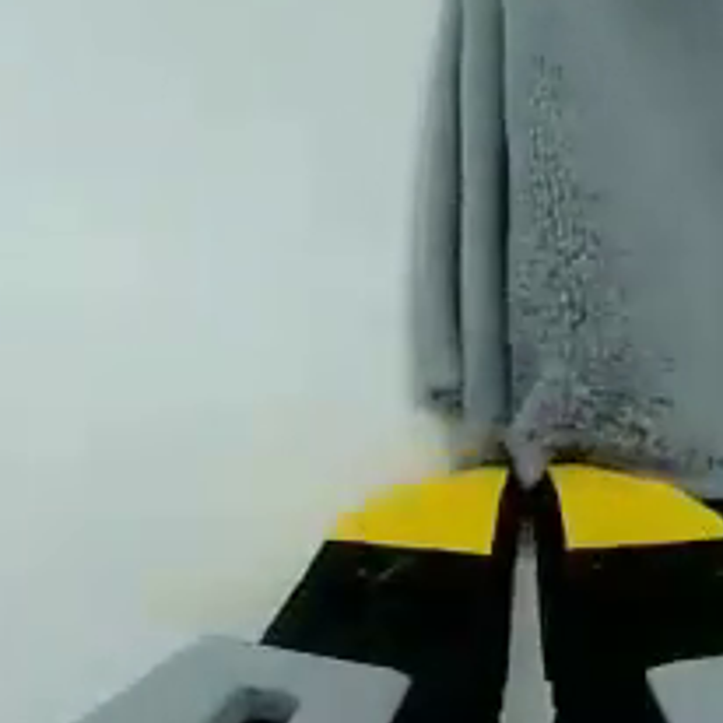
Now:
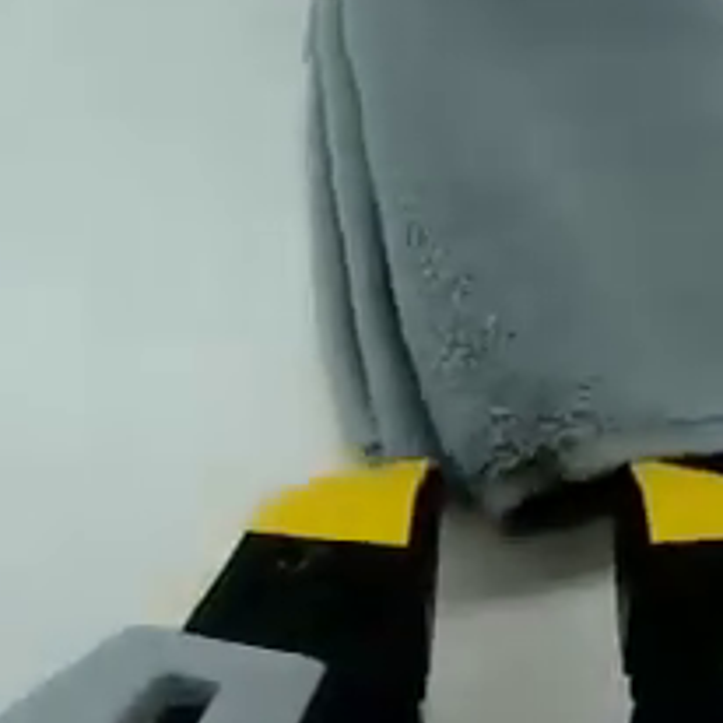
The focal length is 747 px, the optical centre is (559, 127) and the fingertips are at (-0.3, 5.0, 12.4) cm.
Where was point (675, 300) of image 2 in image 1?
out of view
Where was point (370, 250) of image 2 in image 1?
[490, 191]
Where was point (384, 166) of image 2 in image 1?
[525, 117]
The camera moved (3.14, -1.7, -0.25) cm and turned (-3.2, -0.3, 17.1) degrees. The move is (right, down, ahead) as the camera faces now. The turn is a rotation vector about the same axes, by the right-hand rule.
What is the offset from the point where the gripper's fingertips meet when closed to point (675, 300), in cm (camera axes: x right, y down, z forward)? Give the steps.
In image 1: out of view, so can't triangulate
Depth ~ 16.8 cm
Right of the camera = (x - centre x) * depth / focal length = (675 - 559) * 16.8 / 747 = 2.6 cm
Down from the camera = (y - centre y) * depth / focal length = (300 - 127) * 16.8 / 747 = 3.9 cm
Offset = (right, down, depth) - fingertips = (2.6, 3.9, 16.8) - (-0.3, 5.0, 12.4) = (2.9, -1.1, 4.4) cm
If I closed now, would that point be between the fingertips? no
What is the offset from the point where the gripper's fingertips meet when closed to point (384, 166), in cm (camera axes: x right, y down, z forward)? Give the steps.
In image 1: (525, 117)
Lens distortion: small
Without the rotation = (525, 117) rotated by (3.2, 0.3, -17.1) degrees = (521, 86)
Shift in x = 521 - 384 = 137 px
Pixels from centre = 521 - 559 = -38 px
Depth = (focal length * move right - pixels from centre * move ahead) / shift = (747 * 3.14 - (-38) * (-0.25)) / 137 = (2345.58 - 9.5) / 137 = 2336.08 / 137 = 17.1 cm
Right of the camera = (x - centre x) * depth / focal length = (384 - 559) * 17.1 / 747 = -4.0 cm
Down from the camera = (y - centre y) * depth / focal length = (166 - 127) * 17.1 / 747 = 0.9 cm
Offset = (right, down, depth) - fingertips = (-4.0, 0.9, 17.1) - (-0.3, 5.0, 12.4) = (-3.7, -4.1, 4.7) cm
If I closed now, would that point be between the fingertips? no
